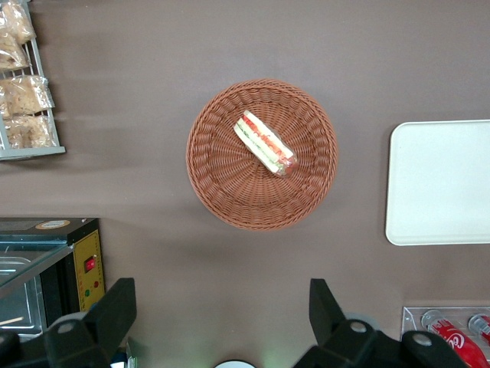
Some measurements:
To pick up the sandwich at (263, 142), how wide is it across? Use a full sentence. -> Width-wise, the sandwich at (263, 142) comes in at 5.1 centimetres.
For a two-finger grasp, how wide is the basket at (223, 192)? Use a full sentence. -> The physical width of the basket at (223, 192) comes out to 29.1 centimetres.
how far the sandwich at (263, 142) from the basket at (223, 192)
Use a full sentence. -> The estimated distance from the basket at (223, 192) to the sandwich at (263, 142) is 16.0 centimetres.
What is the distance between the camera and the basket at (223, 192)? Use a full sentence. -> The distance between the lens and the basket at (223, 192) is 63.3 centimetres.
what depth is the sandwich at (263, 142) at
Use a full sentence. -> From the viewpoint of this photo, the sandwich at (263, 142) is 52.6 centimetres away.
